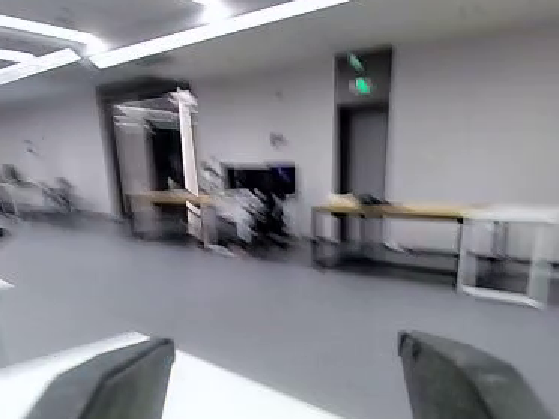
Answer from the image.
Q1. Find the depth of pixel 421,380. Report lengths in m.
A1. Pixel 421,380 sits about 0.085 metres away.

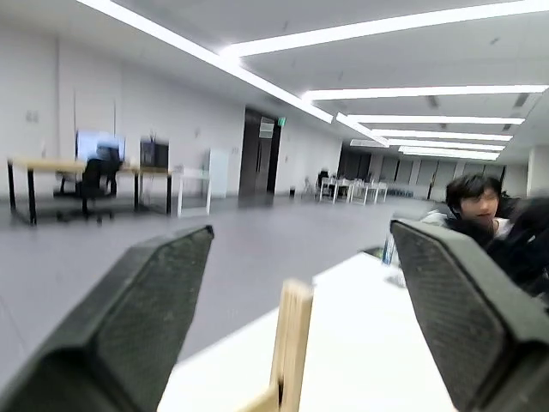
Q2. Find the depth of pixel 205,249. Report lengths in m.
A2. Pixel 205,249 sits about 0.092 metres away.

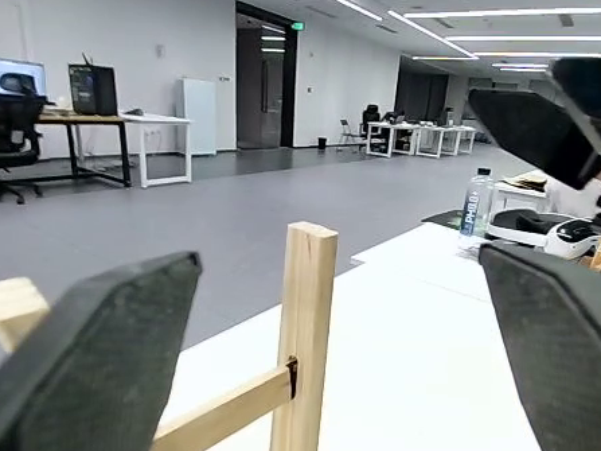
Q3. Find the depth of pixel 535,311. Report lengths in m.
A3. Pixel 535,311 sits about 0.072 metres away.

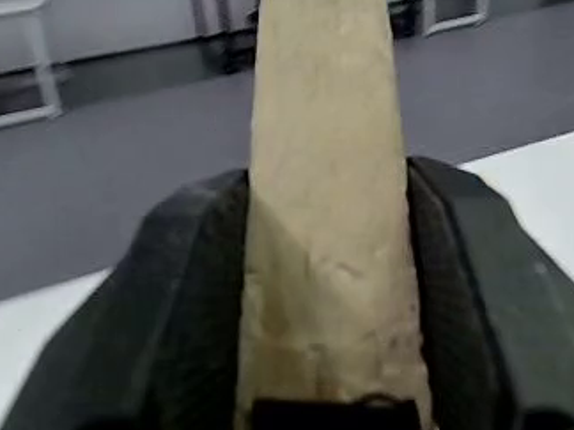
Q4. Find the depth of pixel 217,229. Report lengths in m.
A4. Pixel 217,229 sits about 0.075 metres away.

